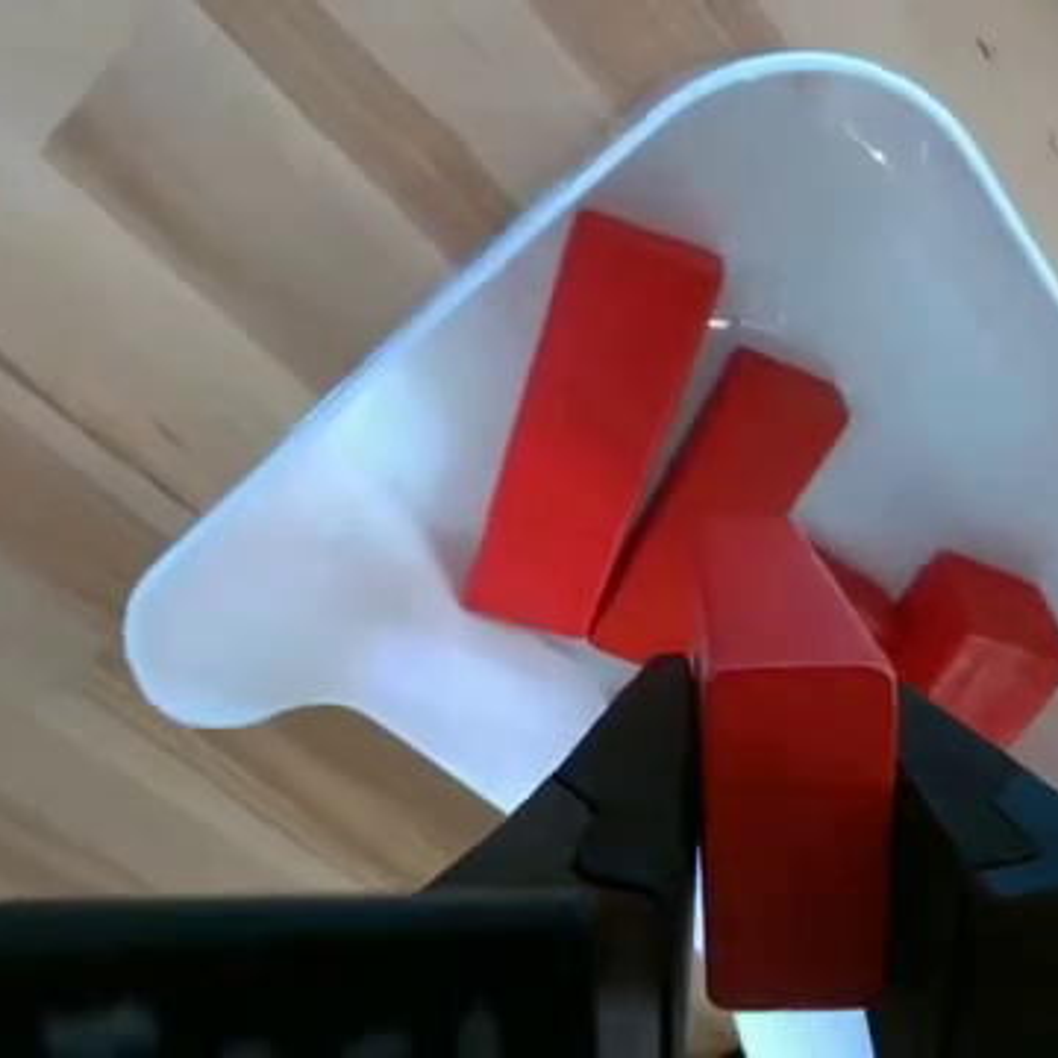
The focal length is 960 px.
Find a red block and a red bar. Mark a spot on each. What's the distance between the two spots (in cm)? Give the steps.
Red block: at (636, 280), depth ≈ 17.6 cm
Red bar: at (768, 427), depth ≈ 19.6 cm
Difference across the image ≈ 3.6 cm
Depth difference = 19.6 - 17.6 = 2.0 cm
Total distance = √(difference across the image² + depth difference²) = √(3.6² + 2.0²) = 4.1 cm
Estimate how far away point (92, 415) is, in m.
0.211
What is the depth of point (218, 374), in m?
0.206
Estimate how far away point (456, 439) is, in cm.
21.0
